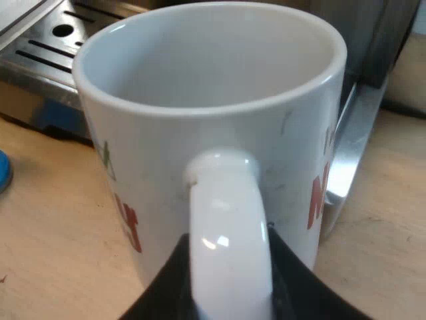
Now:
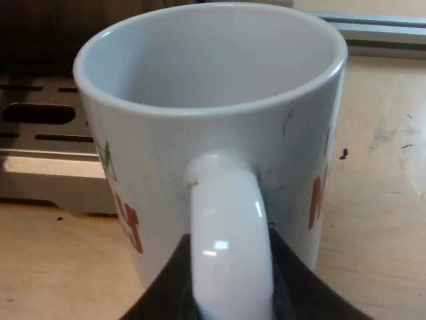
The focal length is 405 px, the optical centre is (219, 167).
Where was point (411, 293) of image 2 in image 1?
out of view
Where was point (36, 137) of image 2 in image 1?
hidden
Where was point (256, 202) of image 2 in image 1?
moved
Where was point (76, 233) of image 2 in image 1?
hidden
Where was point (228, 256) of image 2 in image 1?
moved
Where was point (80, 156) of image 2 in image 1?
hidden
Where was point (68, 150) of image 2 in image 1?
hidden
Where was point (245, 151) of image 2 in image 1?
moved
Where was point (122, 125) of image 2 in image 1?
moved
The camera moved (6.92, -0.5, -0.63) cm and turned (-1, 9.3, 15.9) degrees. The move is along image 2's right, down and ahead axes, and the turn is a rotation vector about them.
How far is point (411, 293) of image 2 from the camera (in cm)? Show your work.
In image 1: out of view, so can't triangulate
Estimated depth ≈ 28.5 cm
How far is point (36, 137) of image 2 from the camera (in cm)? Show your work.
In image 1: hidden, so can't triangulate
Estimated depth ≈ 30.0 cm
